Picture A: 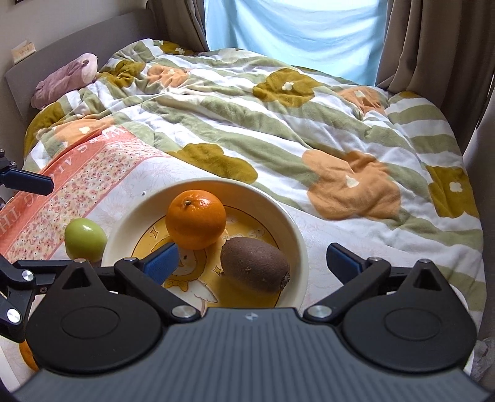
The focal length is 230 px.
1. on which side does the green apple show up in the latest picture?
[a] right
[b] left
[b] left
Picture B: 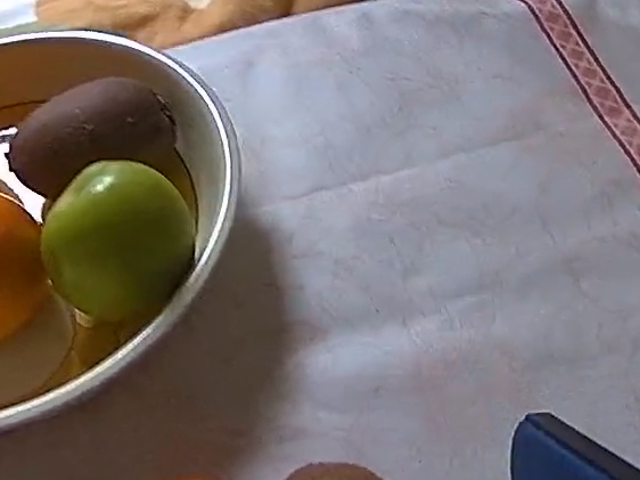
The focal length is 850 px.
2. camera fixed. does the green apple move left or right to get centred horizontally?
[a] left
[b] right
[b] right
